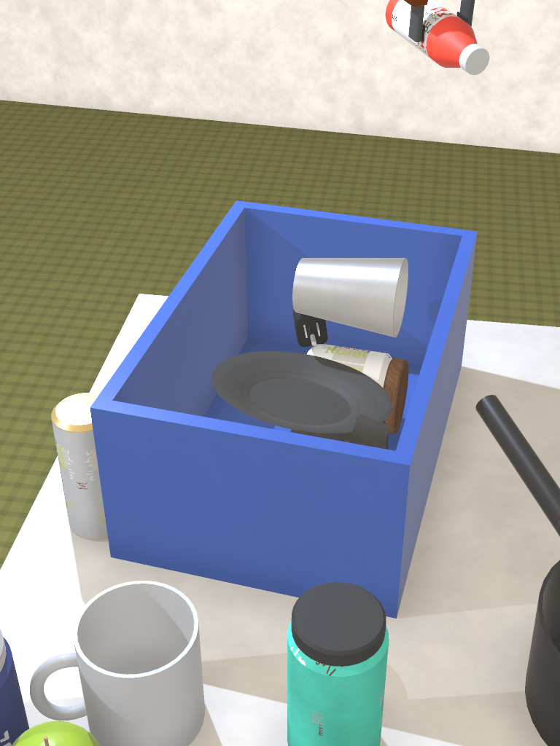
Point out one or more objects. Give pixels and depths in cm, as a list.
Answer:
- mug (130,646): 82.8 cm
- cup (354,291): 99.1 cm

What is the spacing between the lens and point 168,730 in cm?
76.4

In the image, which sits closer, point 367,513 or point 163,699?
point 163,699

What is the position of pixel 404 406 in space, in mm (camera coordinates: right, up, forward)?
(127, -34, 1083)

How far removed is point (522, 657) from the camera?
857 millimetres

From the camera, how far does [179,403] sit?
1.03 meters

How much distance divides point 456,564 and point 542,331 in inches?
15.82

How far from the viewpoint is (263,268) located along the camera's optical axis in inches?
46.03

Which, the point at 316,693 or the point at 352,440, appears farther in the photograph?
the point at 352,440

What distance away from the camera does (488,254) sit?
2662mm

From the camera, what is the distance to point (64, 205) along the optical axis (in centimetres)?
289.3

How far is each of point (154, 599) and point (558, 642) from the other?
332 mm

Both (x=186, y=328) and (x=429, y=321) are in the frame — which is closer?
(x=186, y=328)

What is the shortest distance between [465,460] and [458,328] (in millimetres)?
132

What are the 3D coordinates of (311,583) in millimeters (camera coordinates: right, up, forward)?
(27, -178, 895)

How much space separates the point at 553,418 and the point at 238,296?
36.1 centimetres

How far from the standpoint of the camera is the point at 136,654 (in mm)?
836

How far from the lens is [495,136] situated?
3.17 metres
